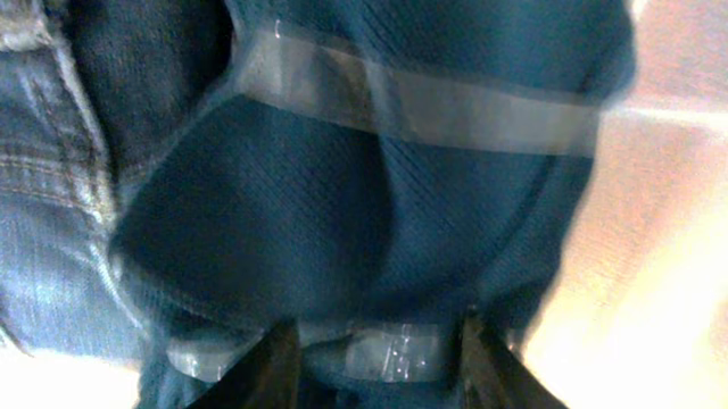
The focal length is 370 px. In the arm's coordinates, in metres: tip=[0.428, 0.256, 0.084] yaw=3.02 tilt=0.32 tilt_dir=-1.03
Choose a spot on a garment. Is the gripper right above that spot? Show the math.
Garment: pixel (304, 217)
Going straight down, the gripper lands at: (364, 327)
Error right in the image ~ -0.016 m
Error up in the image ~ 0.030 m
Image right, in the arm's axes = (cos(yaw), sin(yaw)) = (cos(3.02), sin(3.02)) = (-0.993, 0.121)
Image up, in the arm's axes = (-sin(yaw), cos(yaw)) = (-0.121, -0.993)
Move = error right * image right + error up * image up = -0.016 * (-0.993, 0.121) + 0.030 * (-0.121, -0.993) = (0.012, -0.032) m
Target = tip + move = (0.428, 0.256) + (0.012, -0.032) = (0.440, 0.224) m
Length of the move = sqrt(0.012**2 + (-0.032)**2) = 0.034 m
Lined up (within 0.02 m)? 0.034 >= 0.02, so no
